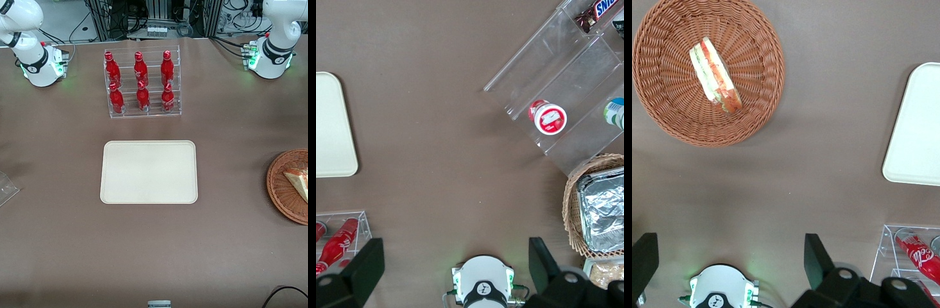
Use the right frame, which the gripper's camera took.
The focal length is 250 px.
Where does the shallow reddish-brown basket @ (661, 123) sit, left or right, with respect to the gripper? Left.
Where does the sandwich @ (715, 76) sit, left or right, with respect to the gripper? Left.
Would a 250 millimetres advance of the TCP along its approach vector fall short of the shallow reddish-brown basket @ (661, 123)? Yep.
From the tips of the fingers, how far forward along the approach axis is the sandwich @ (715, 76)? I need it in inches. 11.8 inches.
